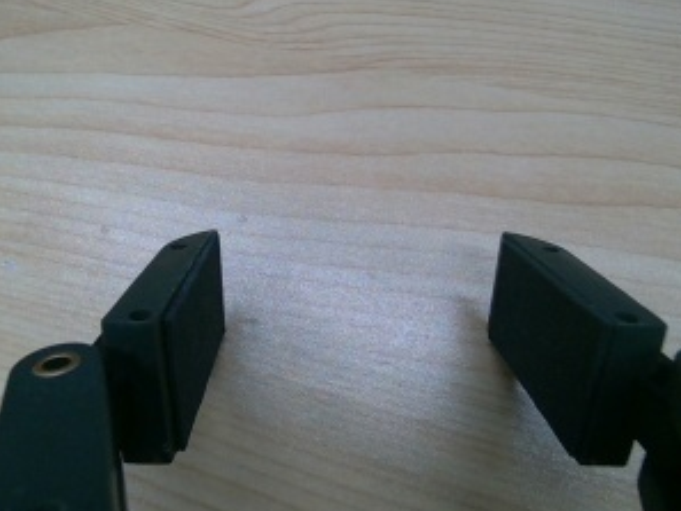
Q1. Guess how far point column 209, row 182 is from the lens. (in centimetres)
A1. Close to 12.5 centimetres.

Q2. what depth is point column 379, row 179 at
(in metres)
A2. Roughly 0.128 metres.

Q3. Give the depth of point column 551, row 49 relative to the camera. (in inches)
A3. Roughly 6.1 inches from the viewpoint.

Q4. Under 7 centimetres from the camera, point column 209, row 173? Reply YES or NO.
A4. NO

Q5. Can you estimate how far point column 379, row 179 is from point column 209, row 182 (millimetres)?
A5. Roughly 43 millimetres.

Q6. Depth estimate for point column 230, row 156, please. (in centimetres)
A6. I'd estimate 12.9 centimetres.

